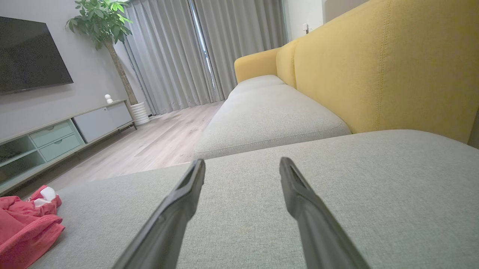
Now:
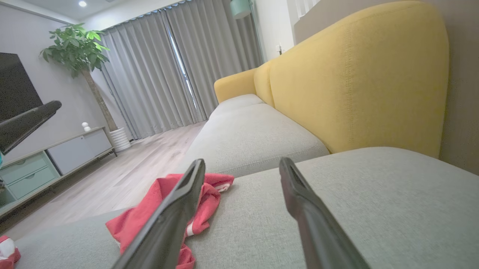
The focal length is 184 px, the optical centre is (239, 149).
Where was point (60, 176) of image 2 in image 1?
[85, 144]
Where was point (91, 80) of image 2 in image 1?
[114, 53]
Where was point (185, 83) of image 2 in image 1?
[205, 61]
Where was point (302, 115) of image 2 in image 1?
[326, 96]
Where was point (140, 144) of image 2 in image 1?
[158, 119]
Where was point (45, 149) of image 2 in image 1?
[72, 117]
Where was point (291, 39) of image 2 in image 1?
[320, 16]
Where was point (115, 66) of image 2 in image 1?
[137, 40]
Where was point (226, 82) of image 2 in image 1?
[247, 61]
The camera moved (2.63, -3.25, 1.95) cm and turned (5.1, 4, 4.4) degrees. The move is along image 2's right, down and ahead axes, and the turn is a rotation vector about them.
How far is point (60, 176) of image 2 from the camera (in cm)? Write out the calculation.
In image 1: (85, 144)
Lens distortion: too large to triangulate
Estimated depth ~ 188.6 cm
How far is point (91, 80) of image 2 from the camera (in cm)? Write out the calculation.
In image 1: (114, 53)
Lens distortion: small
Corrected for the turn = (114, 53) rotated by (-5.1, -4, -4.4) degrees = (93, 79)
Parallax in x = 93 - 91 = 2 px, too small to triangulate
Estimated depth ~ 276.6 cm
